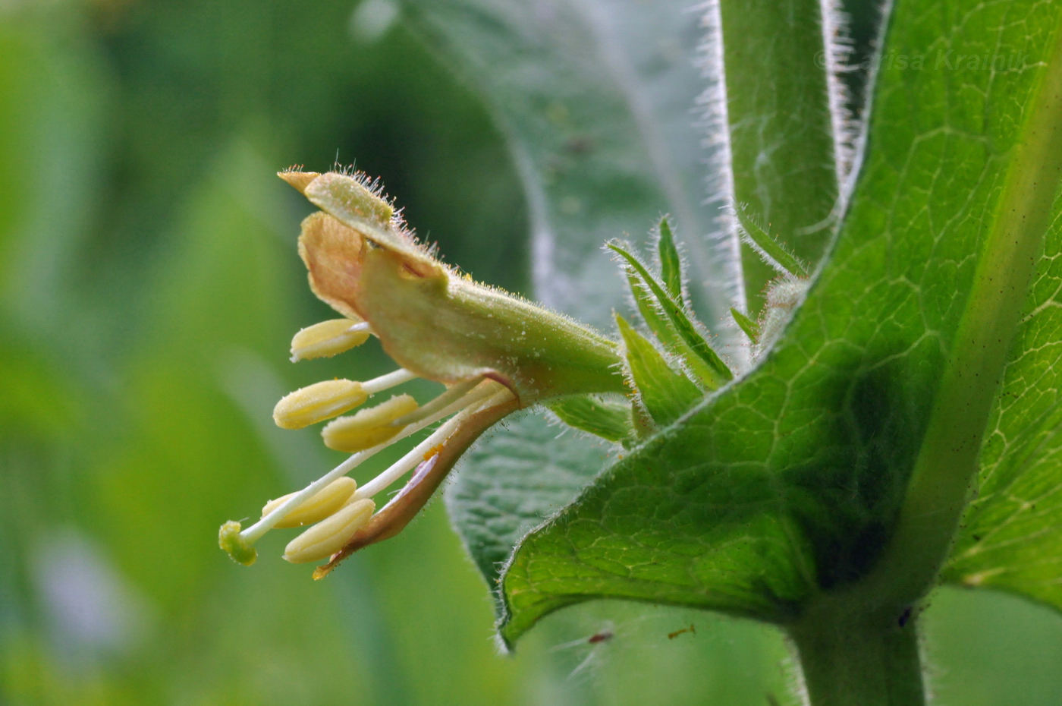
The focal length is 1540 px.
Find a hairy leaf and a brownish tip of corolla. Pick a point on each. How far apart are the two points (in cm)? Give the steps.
Hairy leaf: pixel (655, 377), depth ≈ 8.2 cm
Brownish tip of corolla: pixel (419, 485), depth ≈ 8.2 cm
Difference across the image ≈ 1.4 cm
Depth difference = 8.2 - 8.2 = 0.0 cm
Straight-line distance = √(difference across the image² + depth difference²) = √(1.4² + 0.0²) = 1.4 cm
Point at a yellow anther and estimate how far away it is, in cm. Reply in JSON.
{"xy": [315, 504], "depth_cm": 8.4}
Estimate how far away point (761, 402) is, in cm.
8.0
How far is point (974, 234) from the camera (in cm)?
8.0
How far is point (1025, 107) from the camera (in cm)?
7.7
